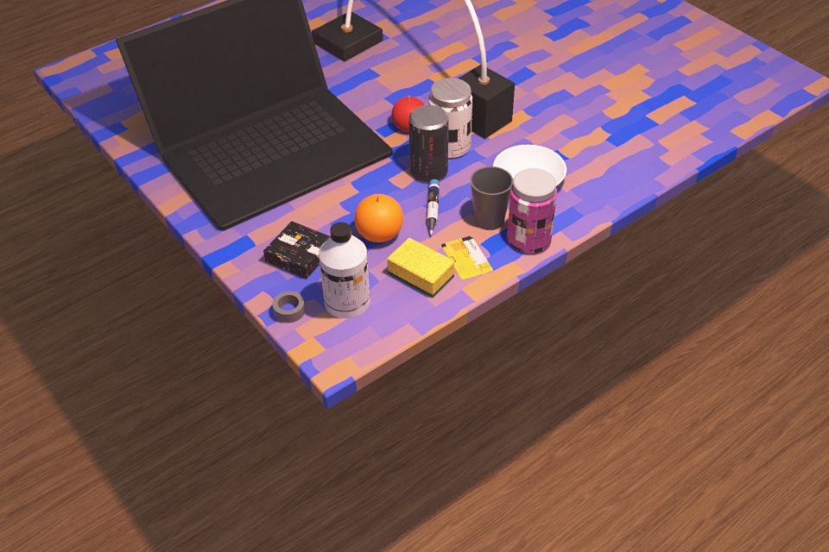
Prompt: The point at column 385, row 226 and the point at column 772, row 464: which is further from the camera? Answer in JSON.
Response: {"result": "point at column 772, row 464"}

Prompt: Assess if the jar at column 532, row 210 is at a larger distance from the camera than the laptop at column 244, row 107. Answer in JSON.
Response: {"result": false}

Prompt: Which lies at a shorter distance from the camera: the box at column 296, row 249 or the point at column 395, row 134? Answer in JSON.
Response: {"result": "box at column 296, row 249"}

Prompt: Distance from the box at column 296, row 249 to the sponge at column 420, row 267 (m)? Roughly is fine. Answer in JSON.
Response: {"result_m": 0.2}

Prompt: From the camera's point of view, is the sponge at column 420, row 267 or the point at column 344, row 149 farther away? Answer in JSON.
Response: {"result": "point at column 344, row 149"}

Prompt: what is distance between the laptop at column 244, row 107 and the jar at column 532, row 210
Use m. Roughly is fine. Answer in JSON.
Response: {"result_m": 0.6}

